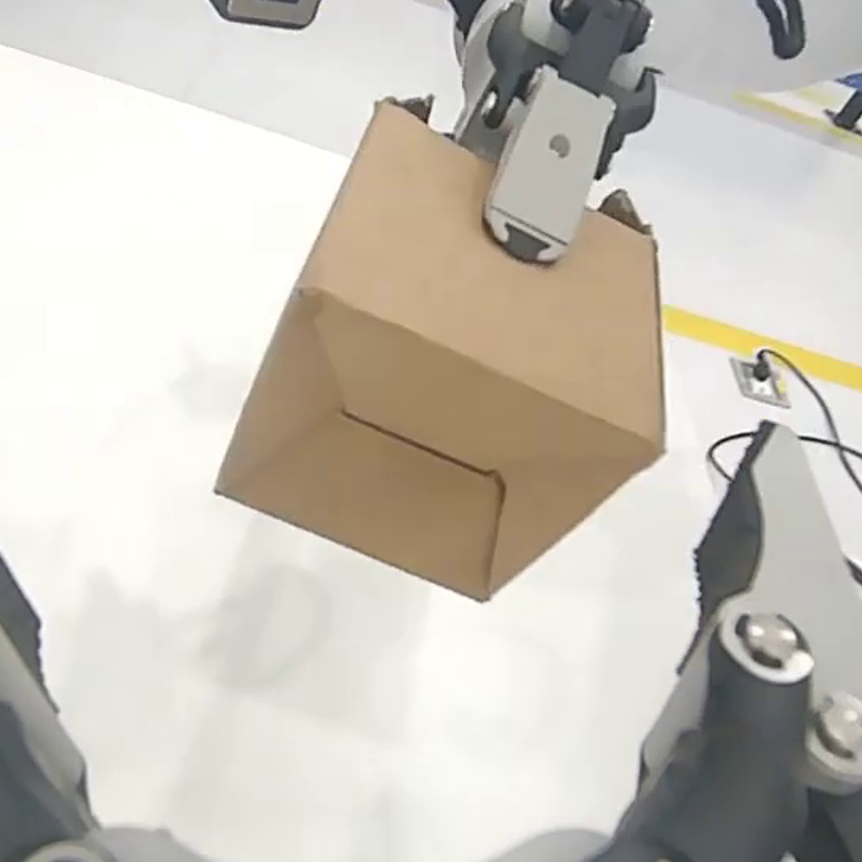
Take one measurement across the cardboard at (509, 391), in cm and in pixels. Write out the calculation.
True span ≈ 8.0 cm
Edges: (293, 292), (655, 458)
Span in the image = sqrt((655 - 293)^2 + (458 - 292)^2) = 398 px
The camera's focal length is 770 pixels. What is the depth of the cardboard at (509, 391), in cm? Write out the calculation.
Distance from the camera = focal length * true span / span in the image = 770 * 8.0 / 398 = 15.5 cm
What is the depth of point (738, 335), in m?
1.758
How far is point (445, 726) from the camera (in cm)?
33.4
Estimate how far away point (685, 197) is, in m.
2.186
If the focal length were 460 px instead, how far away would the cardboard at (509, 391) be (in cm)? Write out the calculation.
Distance from the camera = focal length * true span / span in the image = 460 * 8.0 / 398 = 9.2 cm
